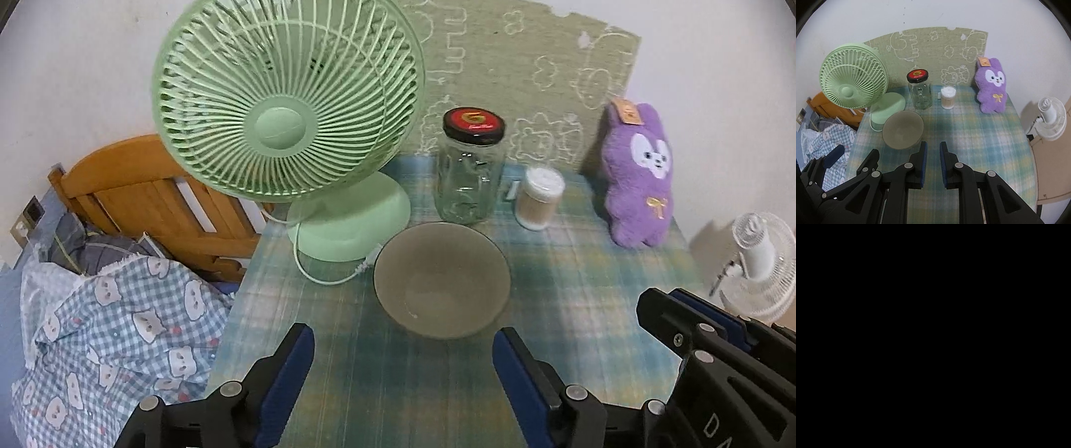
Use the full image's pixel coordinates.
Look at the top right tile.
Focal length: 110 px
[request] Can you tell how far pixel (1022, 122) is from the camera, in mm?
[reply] 680mm
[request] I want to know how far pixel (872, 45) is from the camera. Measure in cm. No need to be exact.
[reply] 31cm
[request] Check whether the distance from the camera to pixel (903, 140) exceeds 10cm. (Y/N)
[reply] Y
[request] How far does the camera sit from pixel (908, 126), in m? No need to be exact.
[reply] 0.33m
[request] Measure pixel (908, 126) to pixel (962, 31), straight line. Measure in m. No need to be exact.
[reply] 0.38m
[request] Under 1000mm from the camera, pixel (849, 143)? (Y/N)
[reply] Y
